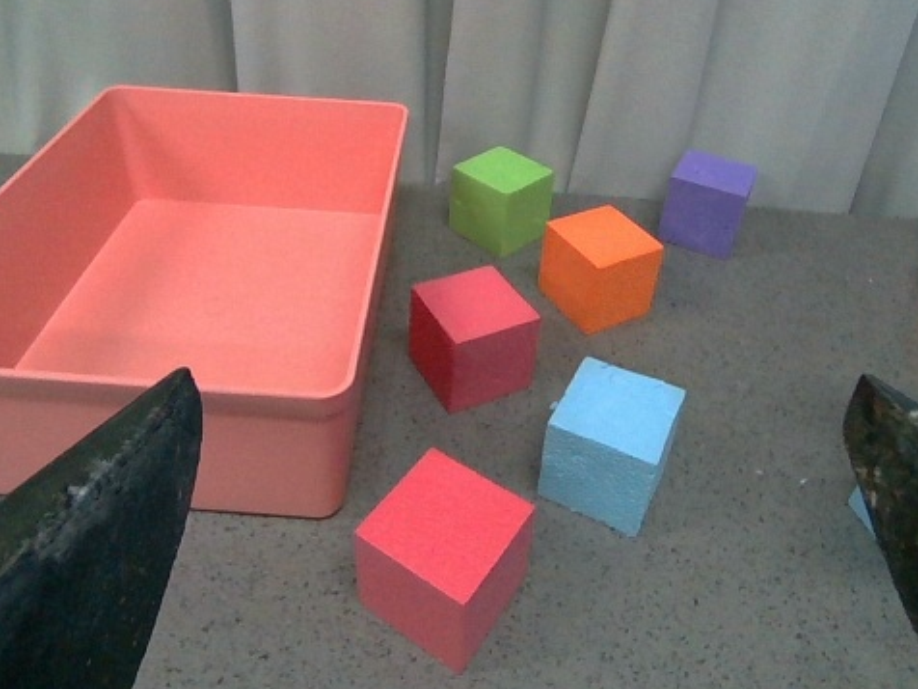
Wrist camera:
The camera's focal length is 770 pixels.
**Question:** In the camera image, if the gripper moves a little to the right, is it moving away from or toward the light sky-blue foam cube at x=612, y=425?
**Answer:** toward

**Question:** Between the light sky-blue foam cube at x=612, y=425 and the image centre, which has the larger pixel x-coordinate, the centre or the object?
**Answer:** the object

